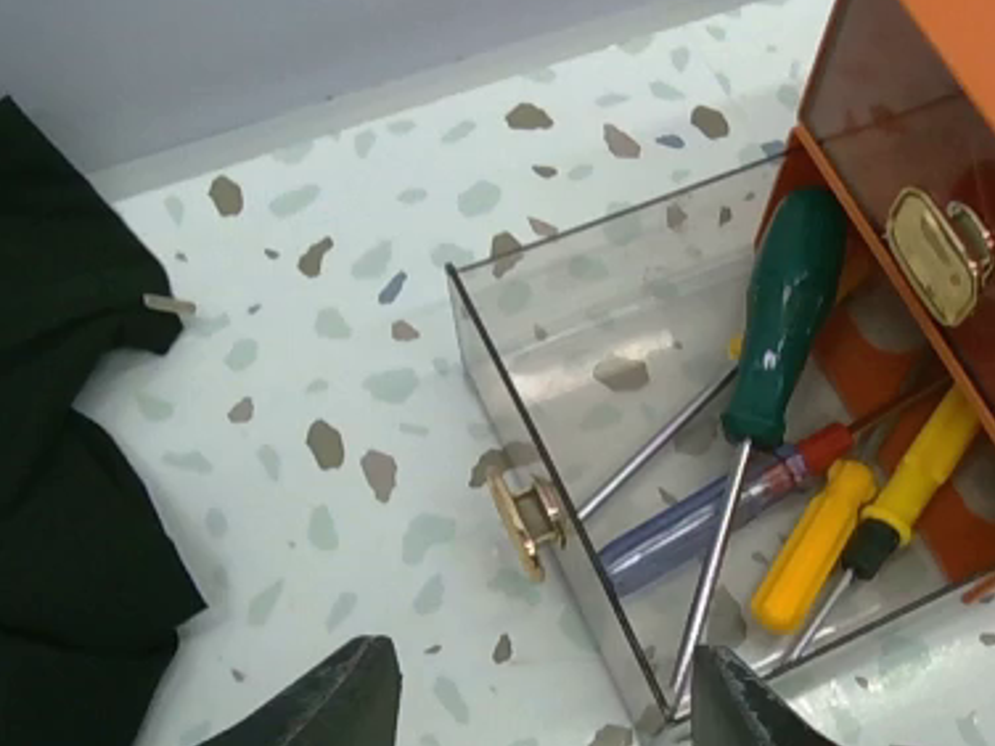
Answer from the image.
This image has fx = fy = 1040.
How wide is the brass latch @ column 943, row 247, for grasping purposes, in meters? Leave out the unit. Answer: 0.024
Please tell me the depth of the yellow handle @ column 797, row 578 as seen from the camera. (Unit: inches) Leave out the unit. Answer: 13.4
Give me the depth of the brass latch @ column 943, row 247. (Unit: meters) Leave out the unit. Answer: 0.277
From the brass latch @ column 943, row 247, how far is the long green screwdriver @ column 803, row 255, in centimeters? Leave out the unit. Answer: 8.4
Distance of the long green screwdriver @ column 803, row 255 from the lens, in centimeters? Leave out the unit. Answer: 35.7
